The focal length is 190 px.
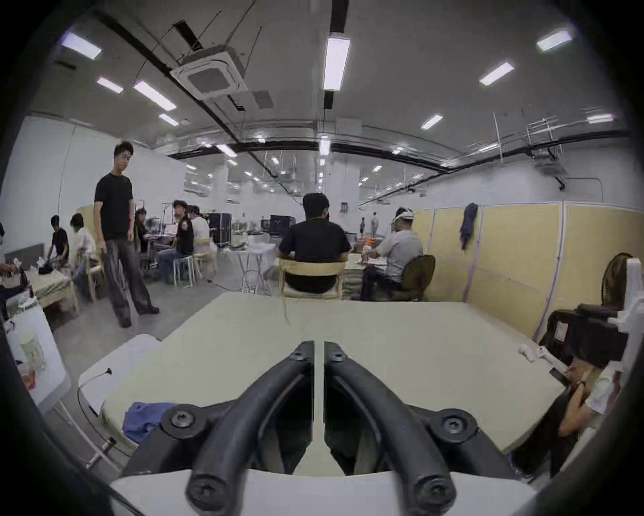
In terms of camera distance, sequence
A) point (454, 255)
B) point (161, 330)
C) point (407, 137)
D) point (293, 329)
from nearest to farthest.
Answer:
point (293, 329) < point (161, 330) < point (454, 255) < point (407, 137)

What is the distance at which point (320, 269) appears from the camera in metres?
1.407

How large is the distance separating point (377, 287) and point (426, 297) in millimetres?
1008

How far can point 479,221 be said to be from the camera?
157.9 centimetres

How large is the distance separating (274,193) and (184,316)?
23.228ft

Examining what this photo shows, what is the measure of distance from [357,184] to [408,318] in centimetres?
653.5

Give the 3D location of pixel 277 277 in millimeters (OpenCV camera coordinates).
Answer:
(-533, 225, 2250)

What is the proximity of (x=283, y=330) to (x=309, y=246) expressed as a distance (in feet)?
2.318

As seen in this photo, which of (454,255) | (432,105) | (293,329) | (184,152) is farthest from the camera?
(184,152)

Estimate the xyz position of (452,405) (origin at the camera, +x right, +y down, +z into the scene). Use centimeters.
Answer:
(43.1, 48.4, 40.8)

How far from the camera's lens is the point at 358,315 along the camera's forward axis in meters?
1.093

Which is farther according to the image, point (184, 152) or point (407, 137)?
point (407, 137)

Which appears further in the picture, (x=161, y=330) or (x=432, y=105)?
(x=432, y=105)

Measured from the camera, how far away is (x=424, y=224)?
2738 mm

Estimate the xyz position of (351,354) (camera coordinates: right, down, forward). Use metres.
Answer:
(0.123, 0.403, 0.734)

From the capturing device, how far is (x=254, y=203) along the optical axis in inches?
305.56

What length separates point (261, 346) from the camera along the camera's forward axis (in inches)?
28.94

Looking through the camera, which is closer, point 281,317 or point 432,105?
point 281,317

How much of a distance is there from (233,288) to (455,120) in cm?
806.7

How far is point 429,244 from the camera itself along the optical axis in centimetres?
258.7

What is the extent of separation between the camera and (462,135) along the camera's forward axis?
197.73 inches

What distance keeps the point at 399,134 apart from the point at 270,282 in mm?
7921

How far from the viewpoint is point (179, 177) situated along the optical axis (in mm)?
4881
